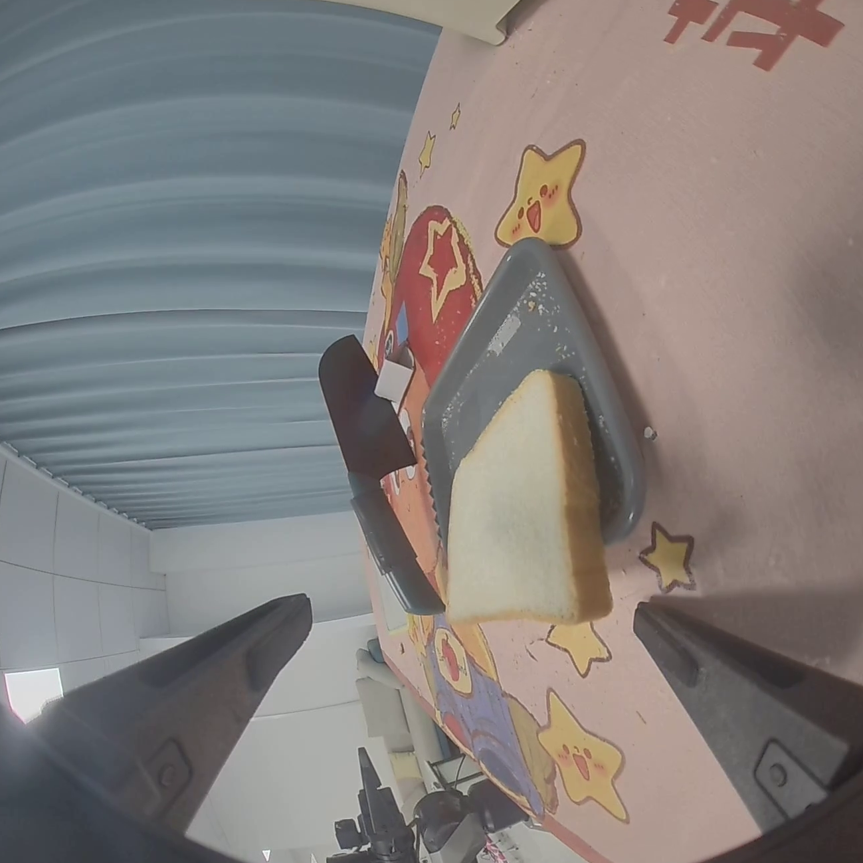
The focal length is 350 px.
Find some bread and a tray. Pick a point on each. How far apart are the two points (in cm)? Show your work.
Bread: at (525, 541), depth ~ 10.2 cm
Tray: at (530, 325), depth ~ 13.1 cm
Gap in the image plane ~ 7.6 cm
Depth gap = 13.1 - 10.2 = 2.9 cm
Distance = sqrt(gap in the image plane**2 + depth gap**2) = sqrt(7.6**2 + 2.9**2) = 8.1 cm
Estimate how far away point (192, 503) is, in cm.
241.7
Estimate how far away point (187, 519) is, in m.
2.777
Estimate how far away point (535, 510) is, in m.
0.100
